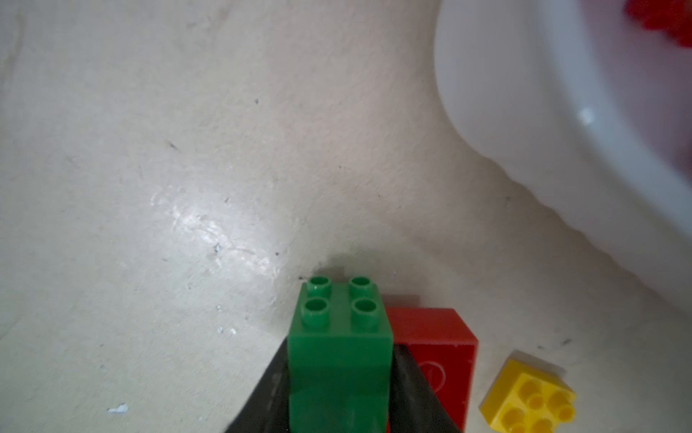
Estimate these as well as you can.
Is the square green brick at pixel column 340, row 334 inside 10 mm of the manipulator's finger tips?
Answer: nope
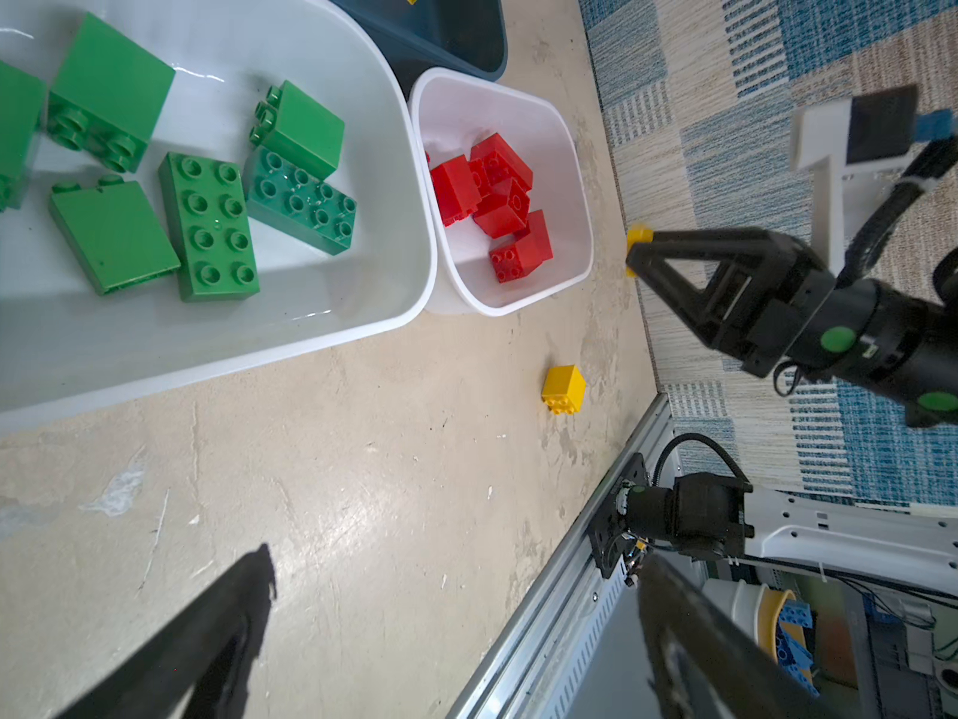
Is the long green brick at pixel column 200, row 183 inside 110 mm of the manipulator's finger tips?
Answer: nope
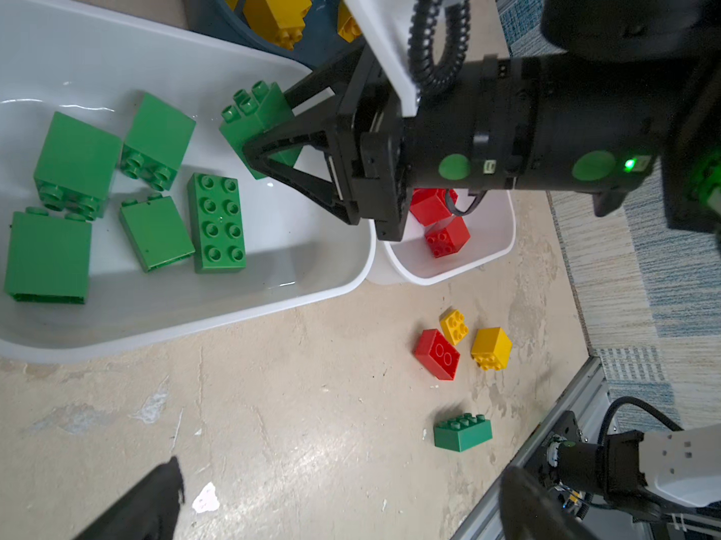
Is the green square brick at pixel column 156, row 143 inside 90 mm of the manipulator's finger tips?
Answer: nope
